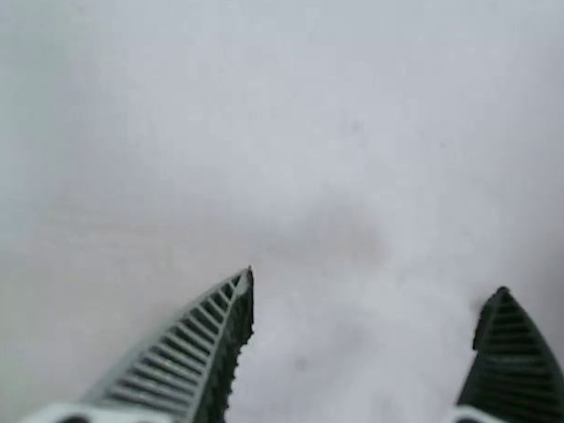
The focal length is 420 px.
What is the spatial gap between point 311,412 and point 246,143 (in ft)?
0.34

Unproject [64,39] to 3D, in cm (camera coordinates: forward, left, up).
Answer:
(17.2, 9.0, 7.1)

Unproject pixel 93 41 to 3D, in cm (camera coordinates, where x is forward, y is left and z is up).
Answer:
(17.1, 7.8, 7.0)

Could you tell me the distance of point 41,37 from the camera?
172mm

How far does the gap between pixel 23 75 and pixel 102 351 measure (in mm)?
117

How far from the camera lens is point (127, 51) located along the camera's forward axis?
0.17 metres

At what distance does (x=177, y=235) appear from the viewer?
16.2 centimetres

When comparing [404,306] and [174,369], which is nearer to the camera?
[174,369]

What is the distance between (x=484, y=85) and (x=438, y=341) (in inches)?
3.88

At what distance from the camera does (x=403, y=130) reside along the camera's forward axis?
0.16m

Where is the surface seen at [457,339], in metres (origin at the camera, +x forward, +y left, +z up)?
(0.154, -0.064, -0.046)

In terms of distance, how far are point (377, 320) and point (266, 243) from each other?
0.165ft

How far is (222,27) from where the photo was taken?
0.17 meters

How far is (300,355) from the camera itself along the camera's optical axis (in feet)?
0.51

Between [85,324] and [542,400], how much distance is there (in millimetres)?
149

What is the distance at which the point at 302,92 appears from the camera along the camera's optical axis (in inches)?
6.51

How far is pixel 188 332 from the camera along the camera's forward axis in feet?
0.31

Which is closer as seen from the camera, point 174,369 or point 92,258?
point 174,369

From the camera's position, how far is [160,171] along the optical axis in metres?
0.17

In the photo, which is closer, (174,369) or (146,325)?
(174,369)

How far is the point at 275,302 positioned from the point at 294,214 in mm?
34
